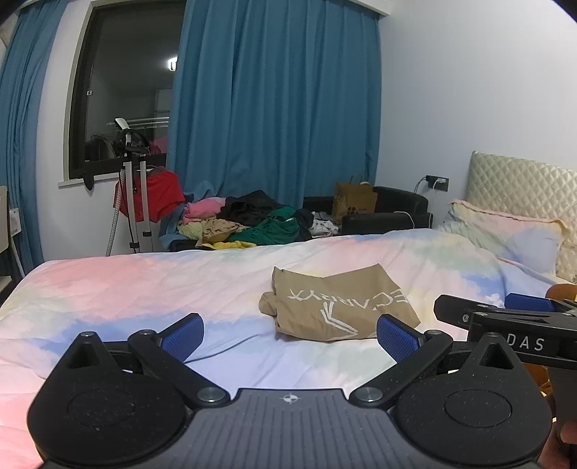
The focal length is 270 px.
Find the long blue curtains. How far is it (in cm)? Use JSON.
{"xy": [278, 101], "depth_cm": 165.5}
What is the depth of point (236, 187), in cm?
176.1
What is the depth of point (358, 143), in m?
1.951
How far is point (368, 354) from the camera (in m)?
0.402
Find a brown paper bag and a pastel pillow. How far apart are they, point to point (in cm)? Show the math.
Brown paper bag: at (353, 202), depth ≈ 177.1 cm
Pastel pillow: at (505, 238), depth ≈ 86.2 cm
Gap across the image ≈ 55.3 cm
Depth gap = 177.1 - 86.2 = 90.9 cm
Total distance = √(gap across the image² + depth gap²) = √(55.3² + 90.9²) = 106.4 cm
